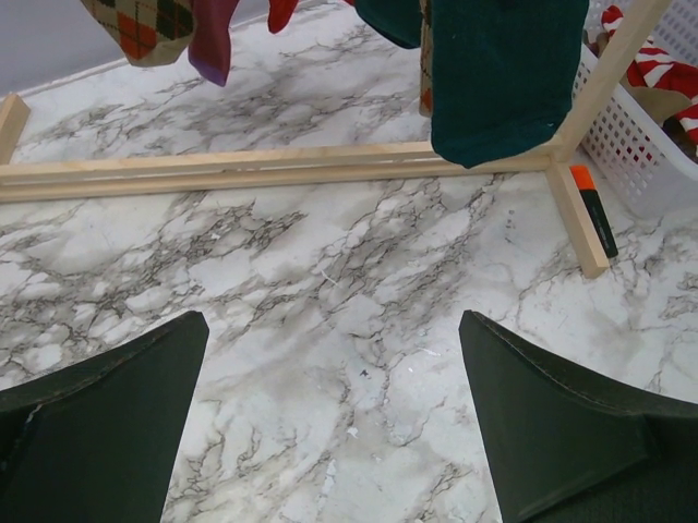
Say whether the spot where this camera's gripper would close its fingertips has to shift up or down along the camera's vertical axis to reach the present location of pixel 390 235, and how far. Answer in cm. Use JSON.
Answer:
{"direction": "up", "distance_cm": 4.9}

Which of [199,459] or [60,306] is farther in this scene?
[60,306]

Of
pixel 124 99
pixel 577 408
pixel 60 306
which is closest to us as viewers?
pixel 577 408

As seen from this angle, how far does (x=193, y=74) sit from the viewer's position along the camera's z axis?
53.4 cm

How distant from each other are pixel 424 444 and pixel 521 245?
0.211 m

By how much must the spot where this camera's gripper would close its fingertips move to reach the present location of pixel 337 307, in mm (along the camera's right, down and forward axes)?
(-7, 18, 233)

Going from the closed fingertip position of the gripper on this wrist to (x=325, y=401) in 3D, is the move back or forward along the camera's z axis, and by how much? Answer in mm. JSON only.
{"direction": "forward", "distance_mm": 193}

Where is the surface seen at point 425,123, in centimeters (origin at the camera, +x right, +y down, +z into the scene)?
(8.5, -16.7, 49.6)

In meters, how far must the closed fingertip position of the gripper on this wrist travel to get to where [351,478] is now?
0.217

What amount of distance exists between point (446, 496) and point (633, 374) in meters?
0.190

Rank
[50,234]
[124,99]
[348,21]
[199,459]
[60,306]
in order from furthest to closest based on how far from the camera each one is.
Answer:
[348,21] > [124,99] > [50,234] > [60,306] > [199,459]

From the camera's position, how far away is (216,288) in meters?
0.390

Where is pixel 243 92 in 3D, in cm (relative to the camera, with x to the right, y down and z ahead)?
(-13.3, -21.4, 52.0)

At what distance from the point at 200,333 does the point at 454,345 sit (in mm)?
267

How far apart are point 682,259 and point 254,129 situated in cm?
46.6

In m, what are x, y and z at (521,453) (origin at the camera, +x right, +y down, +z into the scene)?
(0.039, 0.043, 0.097)

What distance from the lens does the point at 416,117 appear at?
0.502 meters

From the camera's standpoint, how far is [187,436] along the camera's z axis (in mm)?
328

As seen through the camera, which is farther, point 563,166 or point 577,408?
point 563,166

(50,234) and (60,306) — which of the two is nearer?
(60,306)

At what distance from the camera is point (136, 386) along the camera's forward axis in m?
0.101

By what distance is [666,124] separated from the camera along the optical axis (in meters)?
0.456

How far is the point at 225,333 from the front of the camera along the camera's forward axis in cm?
36.9

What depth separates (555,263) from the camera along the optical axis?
16.08 inches

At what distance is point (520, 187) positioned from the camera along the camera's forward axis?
45.2cm

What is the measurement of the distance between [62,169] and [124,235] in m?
0.082

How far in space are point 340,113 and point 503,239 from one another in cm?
23.8
